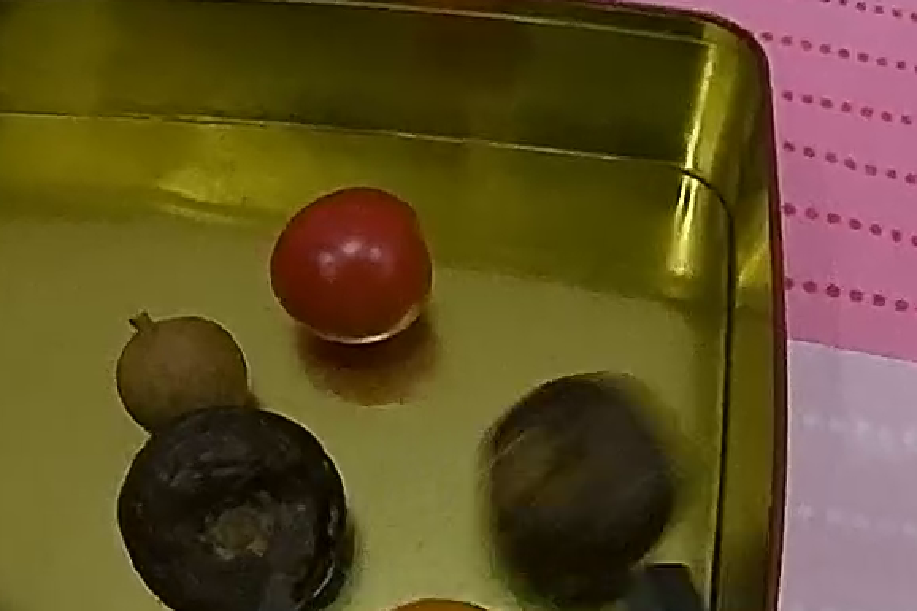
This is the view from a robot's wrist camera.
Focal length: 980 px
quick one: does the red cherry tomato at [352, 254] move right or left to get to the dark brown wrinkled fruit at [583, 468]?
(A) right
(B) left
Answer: (A) right
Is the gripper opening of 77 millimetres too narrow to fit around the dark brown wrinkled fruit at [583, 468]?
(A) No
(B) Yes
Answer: (A) No
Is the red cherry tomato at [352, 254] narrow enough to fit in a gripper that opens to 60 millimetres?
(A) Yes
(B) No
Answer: (A) Yes
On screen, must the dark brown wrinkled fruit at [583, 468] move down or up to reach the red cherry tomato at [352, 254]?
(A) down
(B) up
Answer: (B) up
